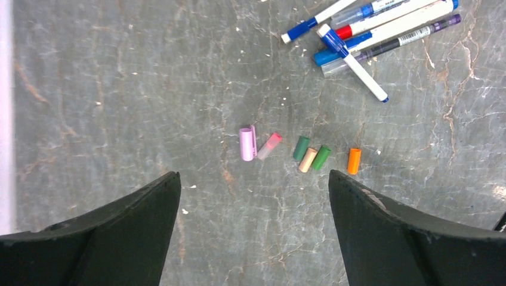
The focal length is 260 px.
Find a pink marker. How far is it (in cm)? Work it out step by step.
Pixel: (274, 139)
Endpoints: (258, 158), (279, 134)
Span in pixels = √((279 − 258)² + (158 − 134)²) = 32 px
Physical span ≈ 4.0 cm
Distance from the camera = focal length × physical span / span in pixels = 260 × 4.0 / 32 = 32.5 cm
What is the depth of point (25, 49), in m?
0.38
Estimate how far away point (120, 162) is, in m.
0.40
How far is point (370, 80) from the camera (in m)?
0.28
